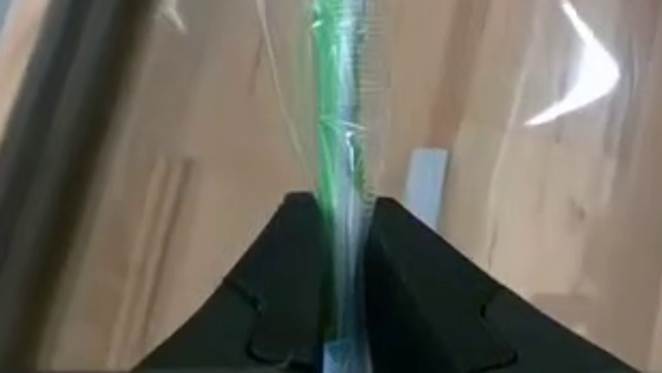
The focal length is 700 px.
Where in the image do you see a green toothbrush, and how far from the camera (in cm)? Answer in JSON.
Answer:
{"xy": [335, 50], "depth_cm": 10.6}

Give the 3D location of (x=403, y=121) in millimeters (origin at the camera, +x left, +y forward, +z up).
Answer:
(-20, 193, 18)

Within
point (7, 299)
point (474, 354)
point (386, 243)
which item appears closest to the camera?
point (474, 354)

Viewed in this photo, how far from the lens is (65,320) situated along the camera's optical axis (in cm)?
19.5

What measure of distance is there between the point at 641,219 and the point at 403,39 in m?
0.08

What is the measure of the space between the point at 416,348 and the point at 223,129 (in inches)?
5.30

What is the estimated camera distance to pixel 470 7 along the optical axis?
195mm

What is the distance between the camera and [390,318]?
0.08 m

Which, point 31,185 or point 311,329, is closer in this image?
point 311,329

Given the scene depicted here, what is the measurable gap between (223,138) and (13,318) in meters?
0.08

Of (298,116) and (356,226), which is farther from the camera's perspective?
(298,116)

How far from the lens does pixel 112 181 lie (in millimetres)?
199

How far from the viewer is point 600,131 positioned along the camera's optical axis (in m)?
0.19

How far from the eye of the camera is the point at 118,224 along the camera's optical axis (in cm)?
19.8

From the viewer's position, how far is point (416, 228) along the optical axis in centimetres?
9.4

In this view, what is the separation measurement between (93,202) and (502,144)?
0.12 m

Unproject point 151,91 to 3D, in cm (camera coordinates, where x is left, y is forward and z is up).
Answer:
(5.4, 20.2, 2.8)

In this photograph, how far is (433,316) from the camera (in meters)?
0.07
